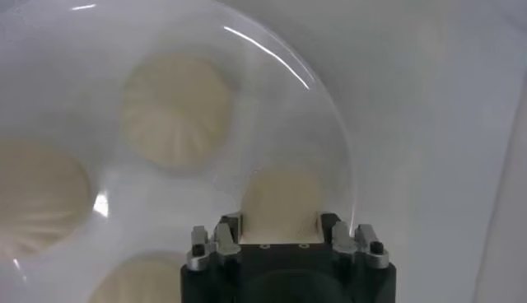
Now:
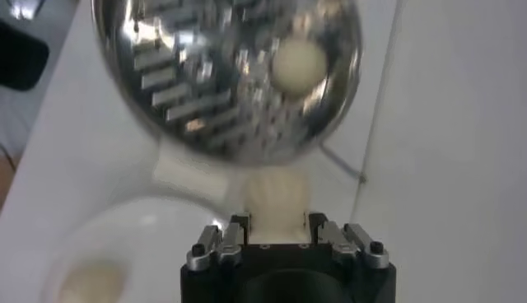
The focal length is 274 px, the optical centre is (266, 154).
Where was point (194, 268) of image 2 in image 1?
on the gripper
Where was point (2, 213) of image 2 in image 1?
out of view
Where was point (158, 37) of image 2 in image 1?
out of view
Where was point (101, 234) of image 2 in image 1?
[22, 78]
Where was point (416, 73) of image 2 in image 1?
out of view
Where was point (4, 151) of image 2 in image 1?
out of view
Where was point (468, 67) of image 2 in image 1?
out of view
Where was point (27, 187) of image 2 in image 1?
out of view
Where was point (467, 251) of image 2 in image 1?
out of view
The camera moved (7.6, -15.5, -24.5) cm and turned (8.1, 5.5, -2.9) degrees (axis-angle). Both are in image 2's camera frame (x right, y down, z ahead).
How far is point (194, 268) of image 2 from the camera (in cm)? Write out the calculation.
In image 1: it moves with the camera, so can't triangulate
Depth by eye ≈ 14.2 cm
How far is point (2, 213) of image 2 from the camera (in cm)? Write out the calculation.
In image 1: out of view, so can't triangulate
Depth by eye ≈ 38.9 cm
